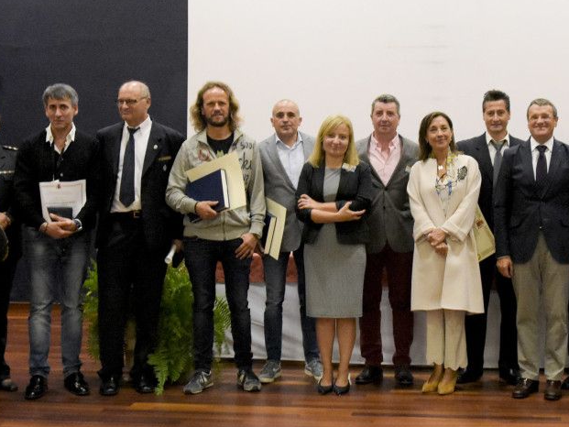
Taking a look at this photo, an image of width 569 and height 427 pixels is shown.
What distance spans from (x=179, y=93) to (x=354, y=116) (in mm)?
1590

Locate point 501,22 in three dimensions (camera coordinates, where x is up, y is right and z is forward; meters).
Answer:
(1.50, 1.70, 6.92)

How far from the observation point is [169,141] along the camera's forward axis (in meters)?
4.44

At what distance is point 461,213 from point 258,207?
982 mm

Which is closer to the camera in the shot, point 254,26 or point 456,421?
point 456,421

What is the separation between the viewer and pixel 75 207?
14.1ft

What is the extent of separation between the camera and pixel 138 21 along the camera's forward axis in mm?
7910

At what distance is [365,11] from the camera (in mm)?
7176

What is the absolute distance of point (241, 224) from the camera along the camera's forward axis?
429 centimetres

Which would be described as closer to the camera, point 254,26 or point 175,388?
point 175,388

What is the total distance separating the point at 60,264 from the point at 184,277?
24.7 inches

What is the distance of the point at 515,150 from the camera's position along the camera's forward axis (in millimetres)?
4194

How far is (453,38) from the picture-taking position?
6987 mm

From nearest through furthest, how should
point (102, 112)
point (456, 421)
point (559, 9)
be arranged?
point (456, 421) < point (559, 9) < point (102, 112)

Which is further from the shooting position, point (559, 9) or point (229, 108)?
point (559, 9)

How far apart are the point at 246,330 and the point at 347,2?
144 inches

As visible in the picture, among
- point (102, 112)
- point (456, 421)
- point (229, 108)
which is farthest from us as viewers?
point (102, 112)

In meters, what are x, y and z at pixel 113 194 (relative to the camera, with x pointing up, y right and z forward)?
(0.09, -0.81, 4.35)

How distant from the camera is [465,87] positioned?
6.97 m

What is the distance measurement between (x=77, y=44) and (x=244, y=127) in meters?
1.75

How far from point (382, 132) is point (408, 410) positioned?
1390mm

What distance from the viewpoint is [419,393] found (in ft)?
14.1

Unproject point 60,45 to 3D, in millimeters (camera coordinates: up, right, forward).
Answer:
(1478, -1960, 8148)
